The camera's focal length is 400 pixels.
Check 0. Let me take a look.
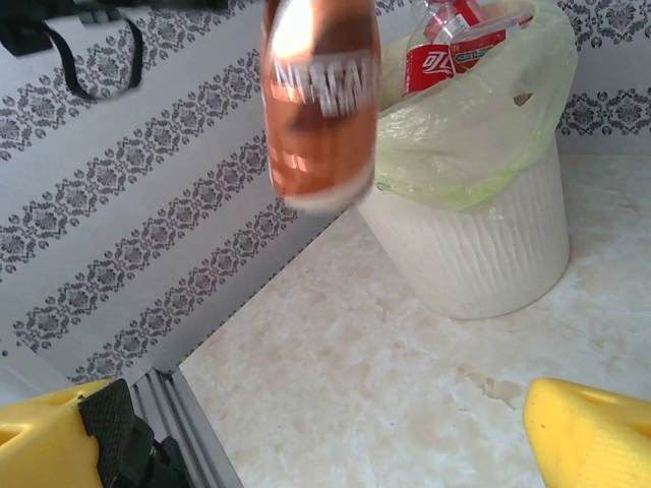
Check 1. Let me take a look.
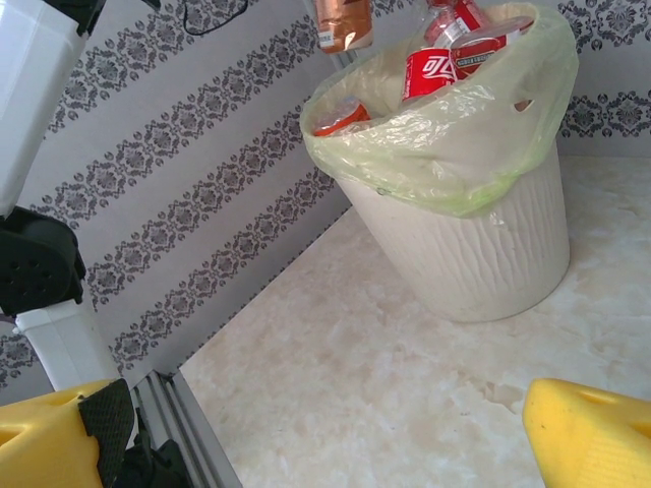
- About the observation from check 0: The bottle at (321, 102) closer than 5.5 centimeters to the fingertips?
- no
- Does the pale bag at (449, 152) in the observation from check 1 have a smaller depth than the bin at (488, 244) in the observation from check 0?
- yes
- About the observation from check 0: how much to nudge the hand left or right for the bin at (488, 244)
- 17.1 centimeters right
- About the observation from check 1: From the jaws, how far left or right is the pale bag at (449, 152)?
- 10.3 centimeters right
